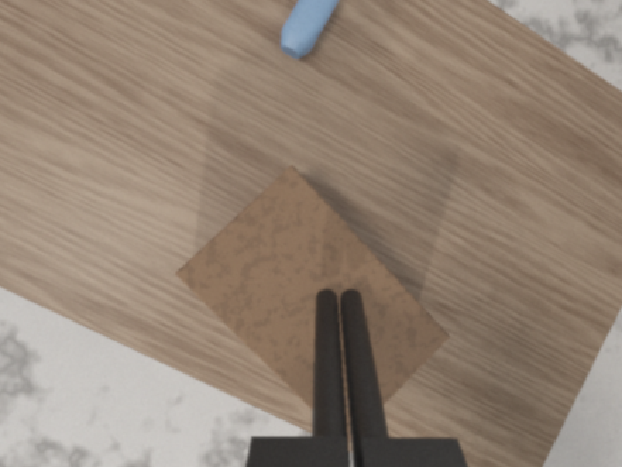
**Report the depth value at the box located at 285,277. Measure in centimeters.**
14.6 centimeters

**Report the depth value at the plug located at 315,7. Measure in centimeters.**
16.8 centimeters

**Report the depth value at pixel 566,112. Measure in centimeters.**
19.8 centimeters

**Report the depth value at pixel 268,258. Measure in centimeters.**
14.5 centimeters

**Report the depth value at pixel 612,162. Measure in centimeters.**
20.3 centimeters

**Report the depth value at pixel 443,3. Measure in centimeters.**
18.9 centimeters

